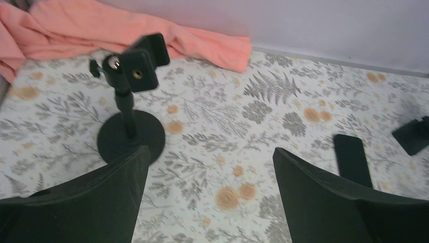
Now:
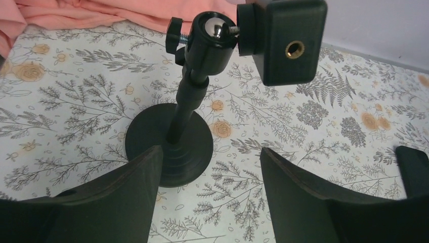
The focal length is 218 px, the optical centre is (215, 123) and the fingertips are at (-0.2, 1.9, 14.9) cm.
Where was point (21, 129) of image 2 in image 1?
[22, 133]
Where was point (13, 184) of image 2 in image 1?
[17, 171]
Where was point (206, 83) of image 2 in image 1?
[128, 93]
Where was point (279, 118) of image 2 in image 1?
[225, 116]
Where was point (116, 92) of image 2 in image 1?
[91, 103]
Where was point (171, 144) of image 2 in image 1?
[129, 139]
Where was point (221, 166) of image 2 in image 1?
[172, 155]
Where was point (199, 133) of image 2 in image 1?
[153, 130]
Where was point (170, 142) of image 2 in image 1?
[129, 137]
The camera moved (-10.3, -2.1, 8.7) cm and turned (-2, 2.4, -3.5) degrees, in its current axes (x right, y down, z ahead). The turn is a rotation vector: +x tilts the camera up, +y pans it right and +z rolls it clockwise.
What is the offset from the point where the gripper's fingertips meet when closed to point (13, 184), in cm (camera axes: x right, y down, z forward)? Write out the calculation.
Same point in image 1: (17, 171)
Lens distortion: small
With the camera's turn undone = (17, 171) rotated by (2, -2.4, 3.5) degrees = (-1, 152)
Disparity in y = 152 - 184 = -32 px
Pixels from centre = 152 - 123 = 29 px
Depth = (focal length · move down - pixels from centre · move ahead) / disparity = (218 · (-2.1) - 29 · 8.7) / (-32) = (-457.8 - 252.3) / (-32) = -710.1 / (-32) = 22.2 cm
Right of the camera ≈ -20.8 cm
Down from the camera ≈ 6.3 cm
Offset = (right, down, depth) - fingertips = (-20.8, 6.3, 22.2) - (-0.2, 1.9, 14.9) = (-20.6, 4.4, 7.3) cm
Between the fingers? no
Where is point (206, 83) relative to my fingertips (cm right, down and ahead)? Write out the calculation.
Same point in image 1: (128, 93)
Lens distortion: small
With the camera's turn undone = (128, 93) rotated by (2, -2.4, 3.5) degrees = (119, 79)
Disparity in x = 119 - 206 = -87 px
Pixels from centre = 119 - 215 = -96 px
Depth = (focal length · move right - pixels from centre · move ahead) / disparity = (218 · (-10.3) - (-96) · 8.7) / (-87) = (-2245.4 - (-835.2)) / (-87) = -1410.2 / (-87) = 16.2 cm
Right of the camera = (x - centre x) · depth / focal length = (206 - 215) · 16.2 / 218 = -0.7 cm
Down from the camera = (y - centre y) · depth / focal length = (83 - 123) · 16.2 / 218 = -3.0 cm
Offset = (right, down, depth) - fingertips = (-0.7, -3.0, 16.2) - (-0.2, 1.9, 14.9) = (-0.5, -4.9, 1.3) cm
Between the fingers? no
